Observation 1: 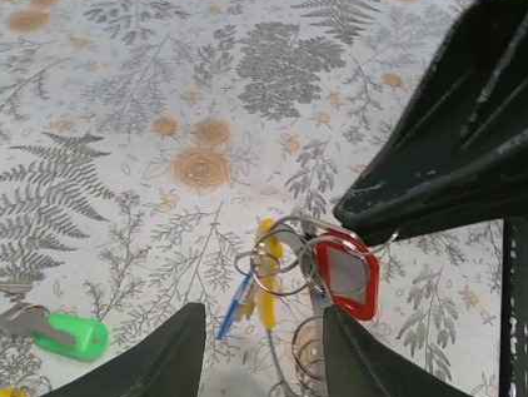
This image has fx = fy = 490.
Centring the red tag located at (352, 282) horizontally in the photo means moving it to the left.
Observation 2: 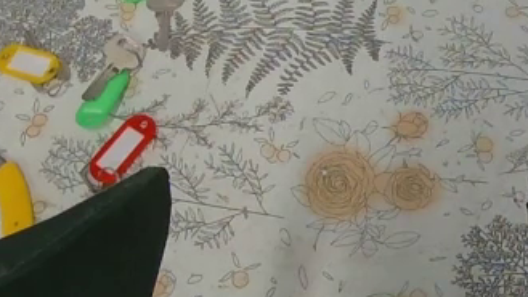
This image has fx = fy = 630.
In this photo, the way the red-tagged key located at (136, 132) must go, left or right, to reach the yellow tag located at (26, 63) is left.
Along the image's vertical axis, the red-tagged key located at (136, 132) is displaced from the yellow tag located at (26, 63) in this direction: down.
